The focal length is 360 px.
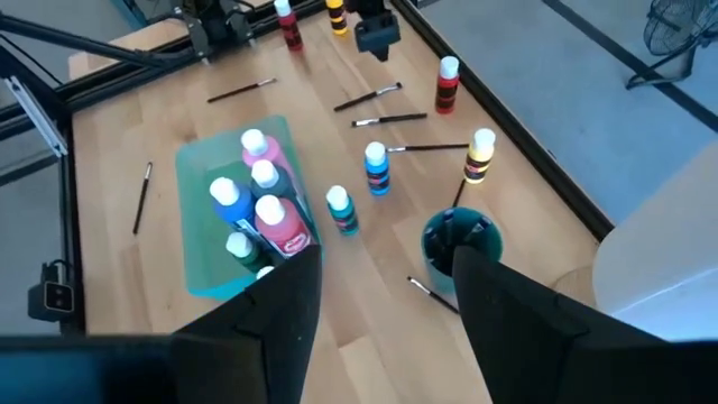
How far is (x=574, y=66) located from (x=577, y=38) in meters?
0.195

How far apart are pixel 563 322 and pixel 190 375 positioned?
0.195 feet

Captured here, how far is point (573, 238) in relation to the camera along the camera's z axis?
50.4 centimetres

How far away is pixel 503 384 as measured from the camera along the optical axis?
0.079 m

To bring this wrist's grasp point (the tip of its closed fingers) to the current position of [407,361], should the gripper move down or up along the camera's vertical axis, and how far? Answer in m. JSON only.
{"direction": "down", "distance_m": 0.187}

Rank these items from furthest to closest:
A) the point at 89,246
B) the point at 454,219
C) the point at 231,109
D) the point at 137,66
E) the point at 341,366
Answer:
the point at 137,66, the point at 231,109, the point at 89,246, the point at 341,366, the point at 454,219

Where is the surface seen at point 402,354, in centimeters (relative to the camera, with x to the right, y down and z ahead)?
(5.7, 19.8, 46.3)

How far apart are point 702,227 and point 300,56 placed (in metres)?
0.698

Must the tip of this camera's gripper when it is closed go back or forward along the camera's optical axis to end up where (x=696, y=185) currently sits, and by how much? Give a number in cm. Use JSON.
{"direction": "forward", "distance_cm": 11.3}

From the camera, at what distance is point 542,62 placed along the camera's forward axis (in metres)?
1.743

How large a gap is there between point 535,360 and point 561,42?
213.7cm

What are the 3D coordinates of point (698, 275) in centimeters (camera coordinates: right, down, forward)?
(18.2, 4.1, 19.3)

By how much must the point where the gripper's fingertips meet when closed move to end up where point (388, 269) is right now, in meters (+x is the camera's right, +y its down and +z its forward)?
(0.034, 0.082, 0.408)

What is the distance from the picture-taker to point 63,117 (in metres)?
0.734

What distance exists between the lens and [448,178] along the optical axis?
0.572 metres

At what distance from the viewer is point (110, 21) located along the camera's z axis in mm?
2129

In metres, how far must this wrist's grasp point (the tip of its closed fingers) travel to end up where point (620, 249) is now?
0.272

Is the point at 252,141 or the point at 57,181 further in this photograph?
the point at 57,181

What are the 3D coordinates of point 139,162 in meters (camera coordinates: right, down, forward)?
(-0.401, -0.067, 0.667)

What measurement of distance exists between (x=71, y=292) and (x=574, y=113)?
180.9 centimetres

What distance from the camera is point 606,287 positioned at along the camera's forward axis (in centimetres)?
29.4

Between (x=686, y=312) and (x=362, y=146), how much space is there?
0.474 metres

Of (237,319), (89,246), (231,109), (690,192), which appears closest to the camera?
(237,319)

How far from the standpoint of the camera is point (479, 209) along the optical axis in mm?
541

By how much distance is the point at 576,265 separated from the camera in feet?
1.597

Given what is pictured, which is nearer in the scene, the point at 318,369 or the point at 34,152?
the point at 318,369

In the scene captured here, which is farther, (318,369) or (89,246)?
(89,246)
